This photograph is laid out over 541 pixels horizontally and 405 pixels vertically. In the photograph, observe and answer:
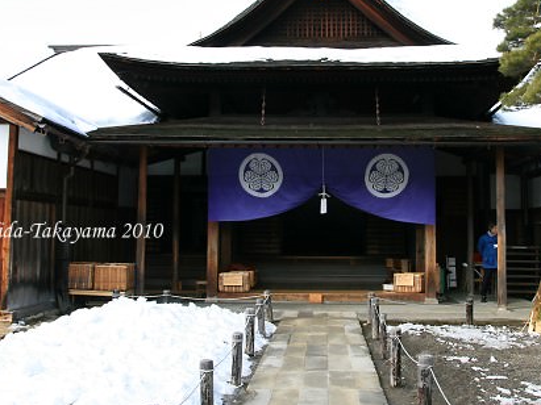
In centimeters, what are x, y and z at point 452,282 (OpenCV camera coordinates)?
(565, 246, 1699)

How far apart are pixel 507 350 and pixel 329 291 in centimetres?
616

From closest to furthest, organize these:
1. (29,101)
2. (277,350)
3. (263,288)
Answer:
1. (277,350)
2. (29,101)
3. (263,288)

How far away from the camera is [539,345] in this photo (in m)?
9.94

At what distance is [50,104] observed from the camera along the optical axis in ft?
49.1

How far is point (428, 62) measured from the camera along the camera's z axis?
13.0 metres

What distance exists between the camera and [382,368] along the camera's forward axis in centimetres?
880

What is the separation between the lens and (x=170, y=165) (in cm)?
1776

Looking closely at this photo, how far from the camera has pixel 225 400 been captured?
7102mm

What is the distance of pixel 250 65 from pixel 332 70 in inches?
79.1

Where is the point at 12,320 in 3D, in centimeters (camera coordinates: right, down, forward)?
(-505, 230, 1129)

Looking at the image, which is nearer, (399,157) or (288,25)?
(399,157)

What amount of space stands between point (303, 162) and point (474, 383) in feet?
24.4

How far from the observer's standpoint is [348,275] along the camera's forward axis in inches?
660

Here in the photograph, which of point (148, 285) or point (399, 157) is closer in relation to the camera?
point (399, 157)

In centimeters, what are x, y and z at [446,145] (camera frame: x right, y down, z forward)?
(413, -134, 1266)

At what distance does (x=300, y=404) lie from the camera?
6880mm

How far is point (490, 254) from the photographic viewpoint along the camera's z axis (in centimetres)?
1412

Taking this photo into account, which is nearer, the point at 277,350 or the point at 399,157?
the point at 277,350

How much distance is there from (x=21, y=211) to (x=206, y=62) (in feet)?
17.9

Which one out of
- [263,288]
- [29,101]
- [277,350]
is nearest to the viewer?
[277,350]

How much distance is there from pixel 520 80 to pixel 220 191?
7.89 meters

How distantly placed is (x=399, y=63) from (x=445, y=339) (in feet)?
21.4
